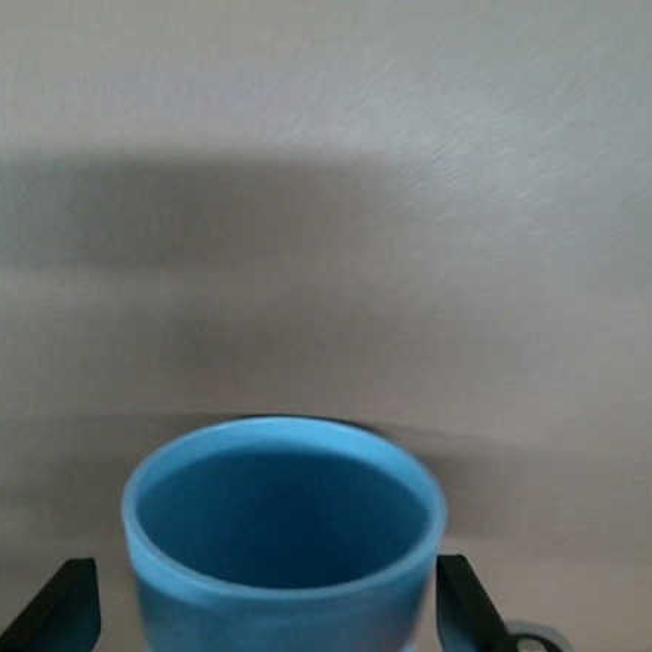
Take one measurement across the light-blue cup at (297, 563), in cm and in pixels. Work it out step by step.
Physical size: about 7.0 cm
Edge pixels: (132, 563), (433, 563)
Size in the image = 433 - 132 = 301 px
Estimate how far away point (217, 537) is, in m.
0.176
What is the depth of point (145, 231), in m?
0.157
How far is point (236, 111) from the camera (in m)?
0.148
